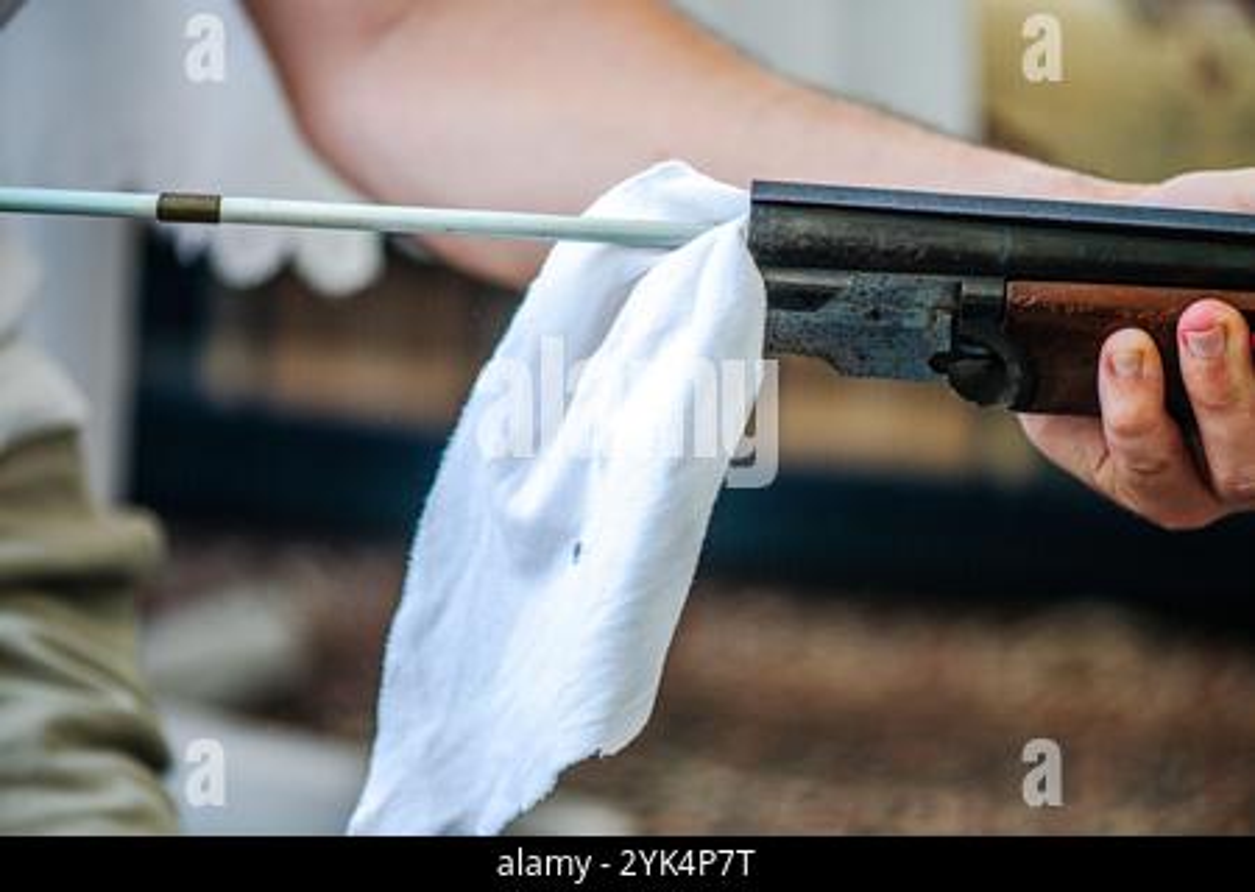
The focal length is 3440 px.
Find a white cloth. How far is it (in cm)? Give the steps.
Pixel: (564, 519)
Endpoints: (436, 832), (709, 179)
Span in pixels = sqrt((709 - 436)**2 + (832 - 179)**2) = 708 px
Real span ~ 33.0 cm
Depth = focal length * real span / span in pixels = 3440 * 33.0 / 708 = 160.3 cm
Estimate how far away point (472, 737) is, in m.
1.673
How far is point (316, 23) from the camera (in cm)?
196.6
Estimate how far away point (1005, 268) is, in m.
1.523
